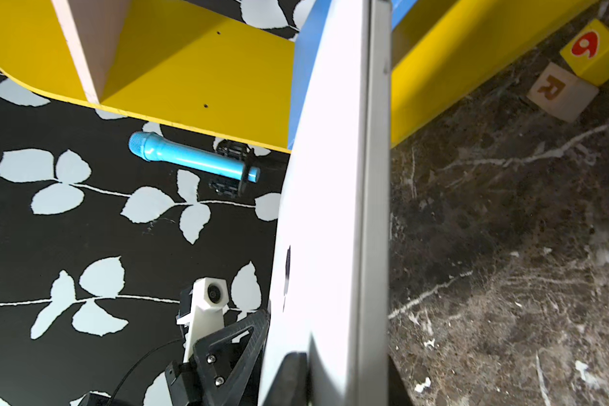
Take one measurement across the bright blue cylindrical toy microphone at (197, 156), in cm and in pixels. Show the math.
Actual span: about 21.0 cm
Endpoints: (128, 142), (244, 166)
Span in the image = sqrt((244 - 128)^2 + (166 - 142)^2) = 118 px
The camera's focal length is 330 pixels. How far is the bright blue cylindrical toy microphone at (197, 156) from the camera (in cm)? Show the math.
Distance from the camera = focal length * actual span / span in the image = 330 * 21.0 / 118 = 58.7 cm
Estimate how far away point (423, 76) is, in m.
0.445
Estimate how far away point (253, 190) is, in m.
0.869
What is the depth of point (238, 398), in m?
0.256
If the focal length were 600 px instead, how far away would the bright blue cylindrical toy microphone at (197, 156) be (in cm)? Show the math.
Distance from the camera = focal length * actual span / span in the image = 600 * 21.0 / 118 = 106.8 cm
